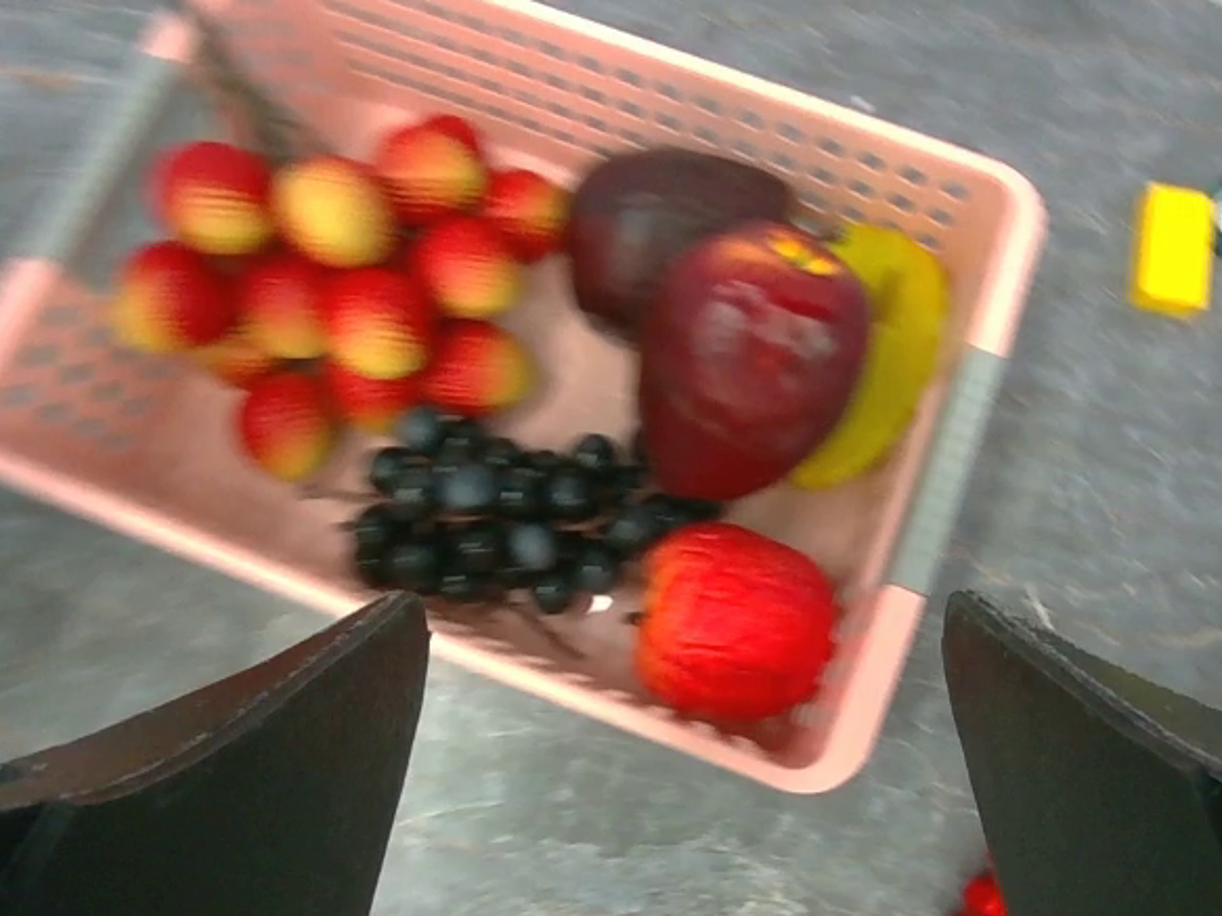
farther one between the dark red apple @ (755,325) and the pink basket: The pink basket
the dark red apple @ (755,325) grasp width: 6.4 centimeters
distance from the dark red apple @ (755,325) to the pink basket @ (78,420): 23.6 centimeters
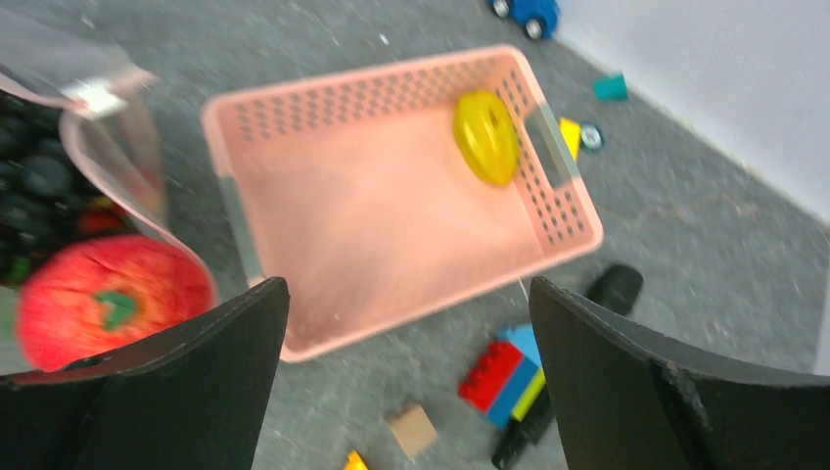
farther one between the pink basket and the blue toy car: The blue toy car
the yellow fruit @ (483,124) grasp width: 5.7 centimeters
distance from the pink basket @ (367,217) to the blue toy car @ (534,20): 32.7 centimeters
